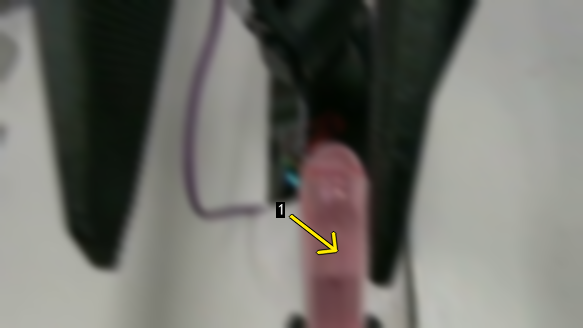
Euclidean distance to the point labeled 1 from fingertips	4 centimeters
